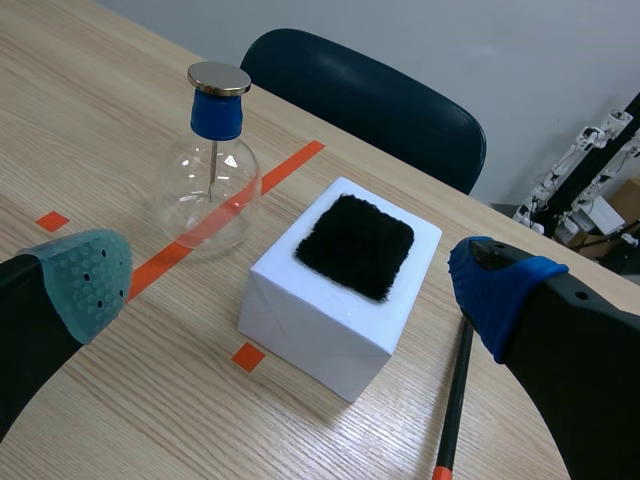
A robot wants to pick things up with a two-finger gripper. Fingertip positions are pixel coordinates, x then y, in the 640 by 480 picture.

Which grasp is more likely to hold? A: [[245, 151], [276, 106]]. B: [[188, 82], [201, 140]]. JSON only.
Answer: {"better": "B", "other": "slips"}

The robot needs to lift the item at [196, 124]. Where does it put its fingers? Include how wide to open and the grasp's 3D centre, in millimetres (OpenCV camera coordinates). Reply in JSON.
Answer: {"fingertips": [[182, 119], [255, 117]], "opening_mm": 59, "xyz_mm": [-83, -94, 307]}

